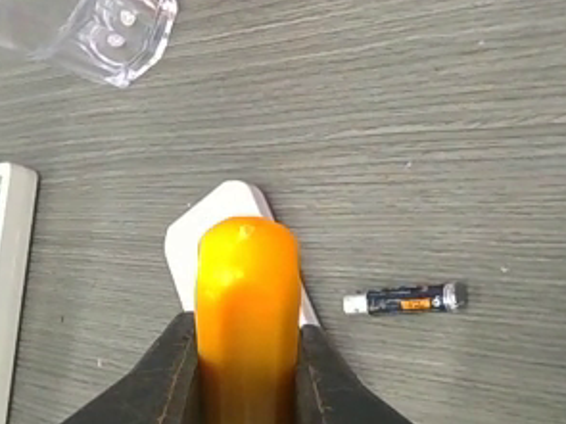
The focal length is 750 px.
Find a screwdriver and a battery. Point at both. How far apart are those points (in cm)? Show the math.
Screwdriver: at (248, 284), depth ≈ 10.6 cm
Battery: at (448, 296), depth ≈ 24.3 cm
Offset across the image ≈ 6.3 cm
Depth offset = 24.3 - 10.6 = 13.7 cm
Total distance = √(offset across the image² + depth offset²) = √(6.3² + 13.7²) = 15.1 cm
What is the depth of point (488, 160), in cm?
25.3
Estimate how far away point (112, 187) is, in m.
0.37
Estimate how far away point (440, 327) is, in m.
0.25
